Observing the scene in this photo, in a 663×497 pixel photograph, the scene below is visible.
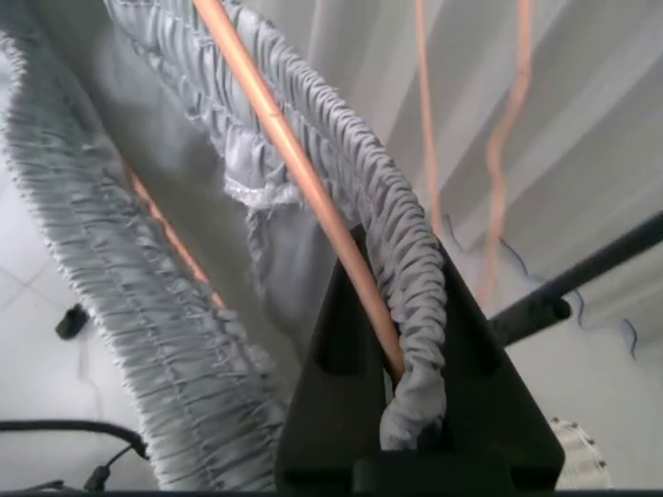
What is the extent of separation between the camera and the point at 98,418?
1009 millimetres

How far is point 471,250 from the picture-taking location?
4.402ft

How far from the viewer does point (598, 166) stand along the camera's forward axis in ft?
3.24

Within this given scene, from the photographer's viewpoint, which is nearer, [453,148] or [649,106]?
[649,106]

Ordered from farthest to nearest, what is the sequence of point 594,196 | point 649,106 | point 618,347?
point 618,347 → point 594,196 → point 649,106

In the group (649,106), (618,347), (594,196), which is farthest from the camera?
(618,347)

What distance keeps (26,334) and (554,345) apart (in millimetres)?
1389

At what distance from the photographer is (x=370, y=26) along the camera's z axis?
41.39 inches

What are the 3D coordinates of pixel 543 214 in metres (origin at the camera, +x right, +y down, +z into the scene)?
(0.571, -0.092, 1.182)

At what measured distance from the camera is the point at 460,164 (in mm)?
1115

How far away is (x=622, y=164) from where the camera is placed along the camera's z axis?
3.145 ft

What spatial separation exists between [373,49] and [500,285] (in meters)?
0.77

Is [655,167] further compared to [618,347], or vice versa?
[618,347]

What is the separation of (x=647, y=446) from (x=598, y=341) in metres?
0.31

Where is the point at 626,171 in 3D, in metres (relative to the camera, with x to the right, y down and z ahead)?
(0.656, -0.171, 0.963)

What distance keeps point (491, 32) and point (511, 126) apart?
0.699ft

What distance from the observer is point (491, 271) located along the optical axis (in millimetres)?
1361

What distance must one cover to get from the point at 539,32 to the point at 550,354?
89.0 centimetres

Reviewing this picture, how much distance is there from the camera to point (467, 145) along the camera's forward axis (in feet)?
3.48

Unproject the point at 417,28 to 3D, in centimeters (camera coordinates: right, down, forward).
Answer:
(18.9, -48.3, 97.0)

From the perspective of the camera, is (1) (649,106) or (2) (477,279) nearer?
(1) (649,106)

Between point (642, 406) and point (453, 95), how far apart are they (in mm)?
1064

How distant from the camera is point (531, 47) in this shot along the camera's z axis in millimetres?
841
